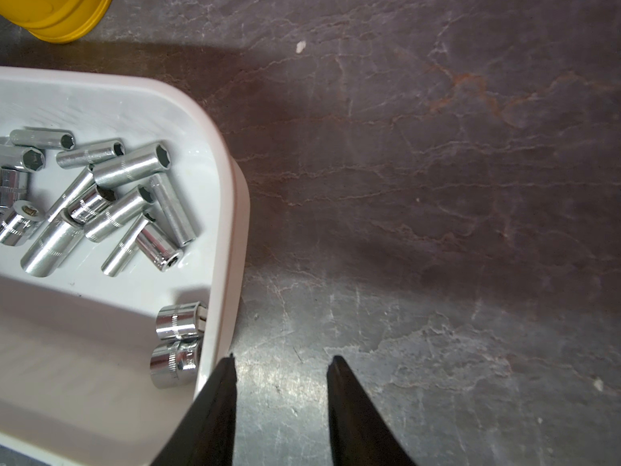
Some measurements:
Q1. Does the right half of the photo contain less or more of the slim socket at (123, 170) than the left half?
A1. less

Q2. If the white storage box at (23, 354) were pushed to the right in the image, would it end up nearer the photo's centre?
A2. yes

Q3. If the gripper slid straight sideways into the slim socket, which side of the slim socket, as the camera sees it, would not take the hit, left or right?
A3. left

